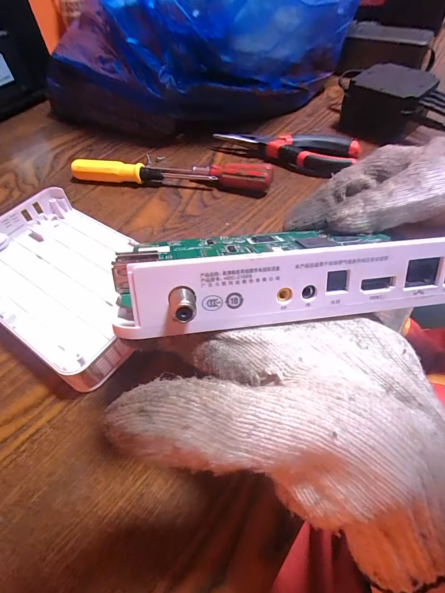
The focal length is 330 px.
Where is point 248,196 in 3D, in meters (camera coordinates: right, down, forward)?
(0.026, -0.101, 0.329)

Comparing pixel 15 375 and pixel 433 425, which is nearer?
pixel 433 425

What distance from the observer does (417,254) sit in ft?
0.44

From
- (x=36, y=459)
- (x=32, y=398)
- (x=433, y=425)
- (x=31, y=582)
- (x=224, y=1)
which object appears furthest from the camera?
(x=224, y=1)

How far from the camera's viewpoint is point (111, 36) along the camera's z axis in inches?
14.92

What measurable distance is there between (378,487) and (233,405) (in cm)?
4.9

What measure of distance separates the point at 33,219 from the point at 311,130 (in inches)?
12.93

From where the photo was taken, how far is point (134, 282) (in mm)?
118

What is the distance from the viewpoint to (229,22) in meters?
0.31

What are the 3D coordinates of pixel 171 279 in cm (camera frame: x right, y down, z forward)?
(-1.9, -0.6, 11.9)

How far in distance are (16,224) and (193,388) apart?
28.6 centimetres

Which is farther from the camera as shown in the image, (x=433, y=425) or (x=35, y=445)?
(x=35, y=445)

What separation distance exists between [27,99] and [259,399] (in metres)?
0.55

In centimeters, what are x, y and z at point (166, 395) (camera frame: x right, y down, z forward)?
(-1.7, 2.9, 9.7)

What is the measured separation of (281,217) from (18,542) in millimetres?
295

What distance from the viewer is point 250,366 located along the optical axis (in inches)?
4.82

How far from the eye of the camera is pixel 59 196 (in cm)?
31.6

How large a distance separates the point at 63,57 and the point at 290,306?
454 millimetres

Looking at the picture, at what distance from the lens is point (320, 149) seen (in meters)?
0.36

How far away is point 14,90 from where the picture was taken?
0.44m

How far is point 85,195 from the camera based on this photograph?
0.34 meters

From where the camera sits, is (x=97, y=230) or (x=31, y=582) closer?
(x=31, y=582)

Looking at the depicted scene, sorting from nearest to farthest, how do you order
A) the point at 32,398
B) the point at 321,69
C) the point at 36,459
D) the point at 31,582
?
1. the point at 31,582
2. the point at 36,459
3. the point at 32,398
4. the point at 321,69
